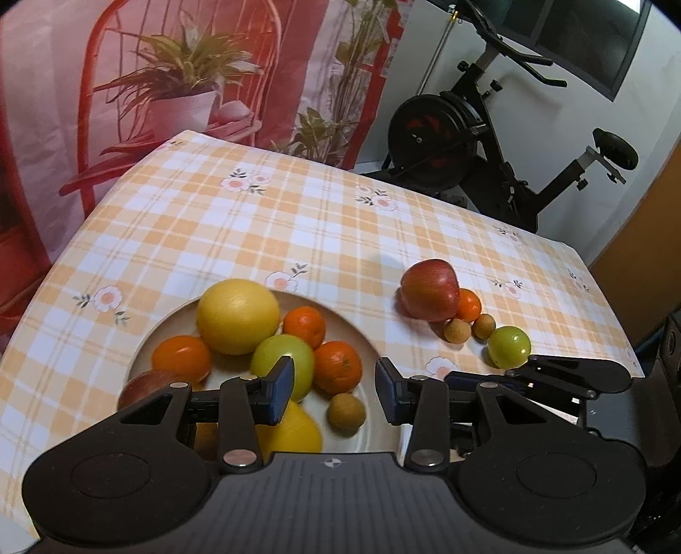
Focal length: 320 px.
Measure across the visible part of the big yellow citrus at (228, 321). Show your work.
True size ≈ 5.9 cm
Opposite edges: (204, 342), (267, 289)
Size in the image = √((267 - 204)² + (342 - 289)²) = 82 px
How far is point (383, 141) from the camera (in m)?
1.573
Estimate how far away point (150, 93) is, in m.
0.385
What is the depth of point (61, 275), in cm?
22.8
